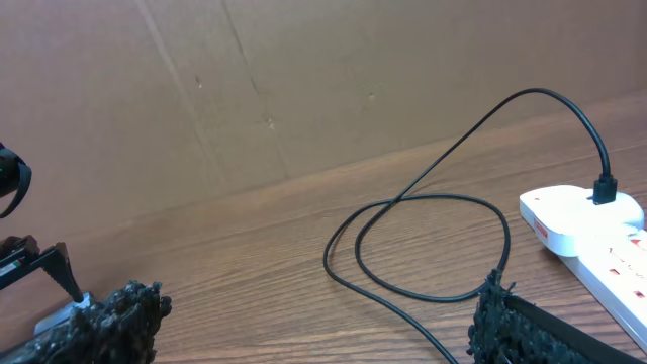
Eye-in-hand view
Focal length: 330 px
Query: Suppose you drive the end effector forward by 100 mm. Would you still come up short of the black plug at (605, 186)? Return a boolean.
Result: True
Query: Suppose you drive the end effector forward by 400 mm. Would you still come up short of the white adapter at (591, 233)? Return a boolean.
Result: False
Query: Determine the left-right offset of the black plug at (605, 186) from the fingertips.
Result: The sideways correction needed to align the end effector with the black plug at (605, 186) is 225 mm right.
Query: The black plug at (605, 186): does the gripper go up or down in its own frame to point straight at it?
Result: In the gripper's frame, the vertical direction toward the black plug at (605, 186) is down.
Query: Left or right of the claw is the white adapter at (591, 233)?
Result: To line up with the white adapter at (591, 233), the gripper must shift right.
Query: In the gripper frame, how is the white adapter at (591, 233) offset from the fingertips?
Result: Using the gripper's own axes, the move from the fingertips to the white adapter at (591, 233) is 216 mm right, 74 mm down and 149 mm forward.
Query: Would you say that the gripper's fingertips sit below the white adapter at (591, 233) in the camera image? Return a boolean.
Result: True.
